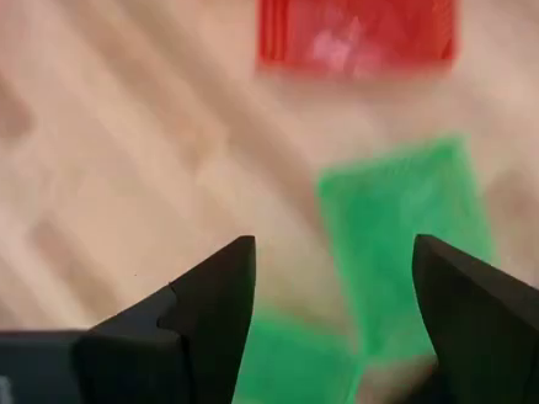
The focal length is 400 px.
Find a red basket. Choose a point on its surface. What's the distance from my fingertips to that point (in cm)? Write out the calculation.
Where the fingertips would meet: at (333, 251), depth ≈ 10.9 cm
Red basket: at (358, 15), depth ≈ 36.0 cm
Ahead = object depth − fingertip depth = 36.0 − 10.9 = 25.1 cm
Right of the fingertips ≈ 4.7 cm
Down from the fingertips ≈ -17.2 cm
Straight-line distance = √(ahead² + right² + down²) = √(25.1² + 4.7² + (-17.2)²) = 30.8 cm
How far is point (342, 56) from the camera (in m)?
0.36
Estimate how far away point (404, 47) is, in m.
0.35
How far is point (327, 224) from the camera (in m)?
0.36
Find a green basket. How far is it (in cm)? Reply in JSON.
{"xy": [399, 196], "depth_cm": 34.8}
